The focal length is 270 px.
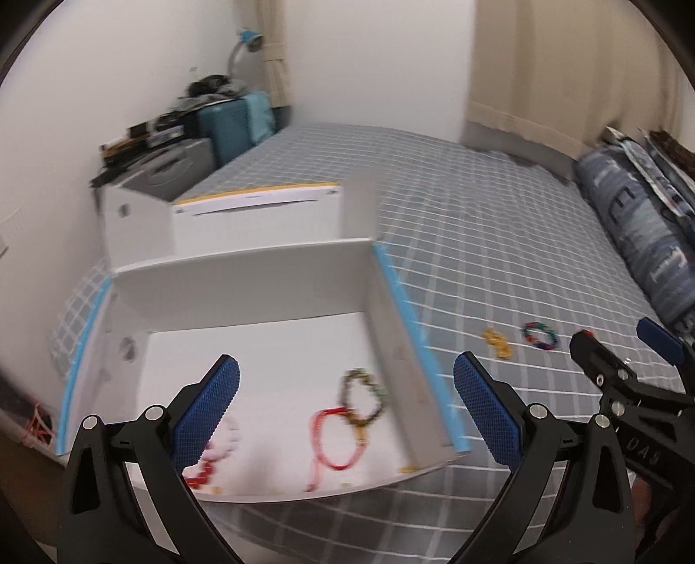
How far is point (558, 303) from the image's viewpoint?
1.297 feet

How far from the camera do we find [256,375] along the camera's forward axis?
0.294 m

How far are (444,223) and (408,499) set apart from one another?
0.560 meters

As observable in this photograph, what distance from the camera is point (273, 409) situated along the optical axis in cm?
26.4

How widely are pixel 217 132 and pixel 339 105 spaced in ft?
1.916

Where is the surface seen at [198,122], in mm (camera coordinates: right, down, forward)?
(-576, -637, 784)

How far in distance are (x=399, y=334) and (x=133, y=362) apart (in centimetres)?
33.2

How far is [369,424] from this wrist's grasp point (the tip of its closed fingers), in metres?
0.172

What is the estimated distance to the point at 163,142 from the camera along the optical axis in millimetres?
680

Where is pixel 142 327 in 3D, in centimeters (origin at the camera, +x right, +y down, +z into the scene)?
(-28.9, 6.0, 29.5)

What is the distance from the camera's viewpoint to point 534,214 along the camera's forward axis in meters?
0.679

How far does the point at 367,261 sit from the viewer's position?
0.306m

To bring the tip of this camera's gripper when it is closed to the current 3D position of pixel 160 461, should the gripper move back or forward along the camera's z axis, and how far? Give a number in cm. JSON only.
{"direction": "back", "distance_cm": 8.7}

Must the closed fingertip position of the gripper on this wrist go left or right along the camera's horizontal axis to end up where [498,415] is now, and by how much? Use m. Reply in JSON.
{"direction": "right", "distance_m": 0.050}

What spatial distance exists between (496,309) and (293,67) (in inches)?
52.43

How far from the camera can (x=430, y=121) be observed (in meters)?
0.986

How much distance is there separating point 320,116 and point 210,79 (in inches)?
22.63

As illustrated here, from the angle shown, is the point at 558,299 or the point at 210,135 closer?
the point at 558,299

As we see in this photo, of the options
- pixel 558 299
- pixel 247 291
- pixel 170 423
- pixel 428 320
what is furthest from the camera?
pixel 558 299

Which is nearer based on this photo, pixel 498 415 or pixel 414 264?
pixel 498 415

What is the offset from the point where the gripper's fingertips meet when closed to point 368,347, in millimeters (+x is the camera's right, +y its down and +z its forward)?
(29, 44, 197)

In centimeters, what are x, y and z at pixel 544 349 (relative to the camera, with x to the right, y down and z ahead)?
(30.5, 9.9, 31.7)

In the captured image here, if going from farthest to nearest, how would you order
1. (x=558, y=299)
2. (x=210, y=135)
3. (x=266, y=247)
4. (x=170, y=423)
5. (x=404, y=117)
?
1. (x=404, y=117)
2. (x=210, y=135)
3. (x=558, y=299)
4. (x=266, y=247)
5. (x=170, y=423)

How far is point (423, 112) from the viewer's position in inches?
38.07

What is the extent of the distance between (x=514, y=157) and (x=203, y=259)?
4.075 ft

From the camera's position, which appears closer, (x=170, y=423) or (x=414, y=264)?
(x=170, y=423)

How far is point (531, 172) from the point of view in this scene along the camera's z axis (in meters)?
0.855
